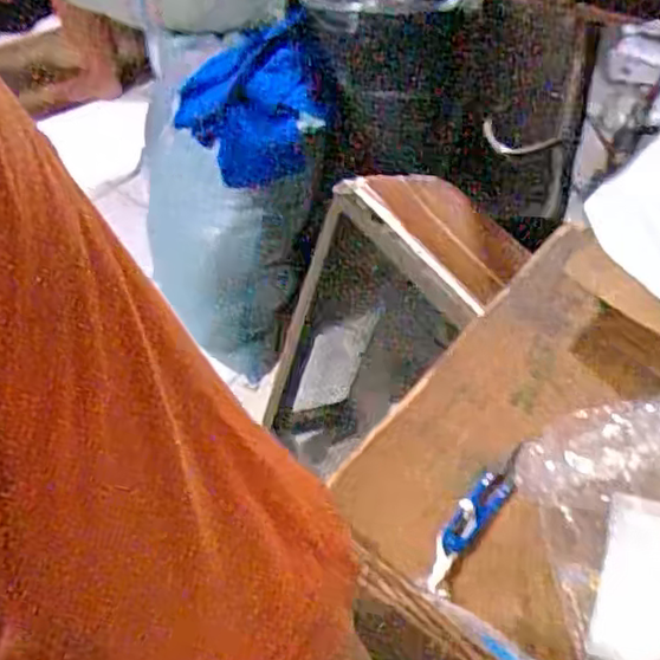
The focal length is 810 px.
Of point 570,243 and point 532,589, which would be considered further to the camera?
point 570,243

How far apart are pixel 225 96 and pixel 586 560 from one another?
1.209 metres

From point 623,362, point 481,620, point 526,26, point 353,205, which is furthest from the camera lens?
point 526,26

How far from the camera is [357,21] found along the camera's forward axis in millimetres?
1602

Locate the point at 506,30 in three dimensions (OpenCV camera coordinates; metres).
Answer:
(0.341, -0.578, 1.527)

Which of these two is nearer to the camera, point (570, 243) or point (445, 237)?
point (570, 243)

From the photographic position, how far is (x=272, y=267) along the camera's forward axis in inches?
64.59

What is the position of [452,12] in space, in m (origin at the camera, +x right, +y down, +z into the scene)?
(0.239, -0.621, 1.553)

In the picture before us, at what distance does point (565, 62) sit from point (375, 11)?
38.5cm

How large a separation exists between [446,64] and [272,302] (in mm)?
610

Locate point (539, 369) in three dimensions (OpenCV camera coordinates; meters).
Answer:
(0.204, 0.038, 0.776)

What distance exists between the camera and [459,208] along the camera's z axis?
1.359 meters

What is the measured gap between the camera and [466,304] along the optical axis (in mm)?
1072

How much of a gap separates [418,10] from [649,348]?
1.041m

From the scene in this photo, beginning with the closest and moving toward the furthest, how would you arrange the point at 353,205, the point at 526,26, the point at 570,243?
the point at 570,243, the point at 353,205, the point at 526,26

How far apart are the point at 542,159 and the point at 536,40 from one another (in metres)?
0.284

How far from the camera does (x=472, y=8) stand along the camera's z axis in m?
1.532

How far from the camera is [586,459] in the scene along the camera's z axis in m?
0.574

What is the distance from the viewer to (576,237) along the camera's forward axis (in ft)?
2.701

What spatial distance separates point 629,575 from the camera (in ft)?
2.068

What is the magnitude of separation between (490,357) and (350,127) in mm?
866

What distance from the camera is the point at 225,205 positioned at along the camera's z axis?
1.635m

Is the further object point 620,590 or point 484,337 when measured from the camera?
point 484,337
